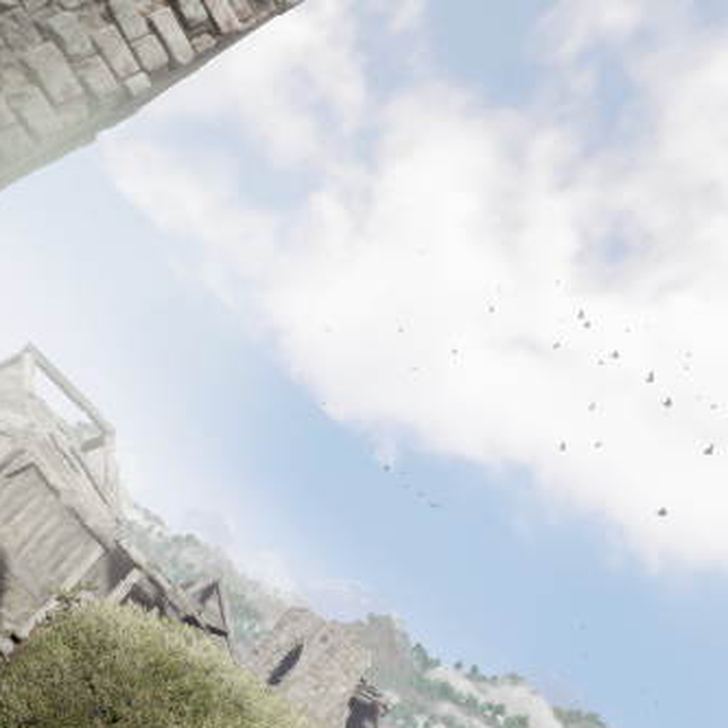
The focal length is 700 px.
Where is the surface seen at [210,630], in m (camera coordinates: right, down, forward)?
(-5.28, 8.62, 23.81)

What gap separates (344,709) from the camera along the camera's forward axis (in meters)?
37.0

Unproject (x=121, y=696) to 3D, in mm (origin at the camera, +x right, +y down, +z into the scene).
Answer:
(-2606, 3420, 7503)

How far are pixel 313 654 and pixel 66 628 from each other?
3013 cm

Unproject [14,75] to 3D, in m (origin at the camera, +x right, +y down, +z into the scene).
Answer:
(-3.84, -3.15, 6.87)

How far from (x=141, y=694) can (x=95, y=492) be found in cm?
1724

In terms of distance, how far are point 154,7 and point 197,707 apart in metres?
7.87

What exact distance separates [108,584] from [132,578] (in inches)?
88.9

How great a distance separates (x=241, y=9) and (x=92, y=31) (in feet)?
7.26

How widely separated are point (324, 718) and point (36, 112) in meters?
35.3

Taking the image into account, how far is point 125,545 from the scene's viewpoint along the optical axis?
22747 millimetres

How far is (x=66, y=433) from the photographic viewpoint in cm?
2347

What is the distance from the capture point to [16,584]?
2083 cm

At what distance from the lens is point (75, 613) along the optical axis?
32.2 ft

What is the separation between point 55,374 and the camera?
84.1ft

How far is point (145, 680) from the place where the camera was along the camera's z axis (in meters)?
7.85

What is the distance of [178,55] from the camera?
26.6 feet

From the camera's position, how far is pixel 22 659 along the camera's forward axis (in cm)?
893
